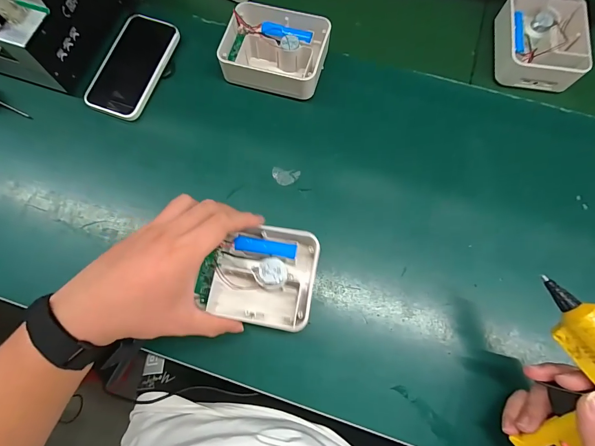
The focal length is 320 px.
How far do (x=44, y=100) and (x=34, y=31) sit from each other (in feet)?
0.317

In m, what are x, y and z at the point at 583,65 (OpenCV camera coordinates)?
(0.367, -0.202, 0.429)

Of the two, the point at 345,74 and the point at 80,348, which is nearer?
the point at 80,348

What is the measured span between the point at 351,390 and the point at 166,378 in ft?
0.857

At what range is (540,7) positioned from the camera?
45.8 cm

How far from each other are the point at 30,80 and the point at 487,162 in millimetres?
595

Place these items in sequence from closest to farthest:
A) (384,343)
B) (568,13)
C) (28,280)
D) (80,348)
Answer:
1. (80,348)
2. (384,343)
3. (28,280)
4. (568,13)

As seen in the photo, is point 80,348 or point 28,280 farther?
point 28,280

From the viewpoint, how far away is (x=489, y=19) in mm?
491

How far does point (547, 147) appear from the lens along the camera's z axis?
419 millimetres

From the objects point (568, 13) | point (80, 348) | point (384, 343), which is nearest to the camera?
point (80, 348)

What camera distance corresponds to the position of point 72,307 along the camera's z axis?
0.244 meters

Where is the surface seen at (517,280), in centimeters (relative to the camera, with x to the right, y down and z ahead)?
(24.5, 6.4, 36.4)

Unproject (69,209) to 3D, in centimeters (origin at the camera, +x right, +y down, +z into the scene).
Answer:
(-27.6, -1.6, 37.4)

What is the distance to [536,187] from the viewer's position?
40.7cm

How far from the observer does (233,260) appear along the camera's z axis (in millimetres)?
348

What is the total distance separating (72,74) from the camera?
0.408 m

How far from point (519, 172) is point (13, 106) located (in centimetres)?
67.0

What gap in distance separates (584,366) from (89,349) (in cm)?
39.3

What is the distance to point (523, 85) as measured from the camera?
449mm

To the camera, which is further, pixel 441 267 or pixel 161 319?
pixel 441 267

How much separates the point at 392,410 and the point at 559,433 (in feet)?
0.446

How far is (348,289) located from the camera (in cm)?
36.1
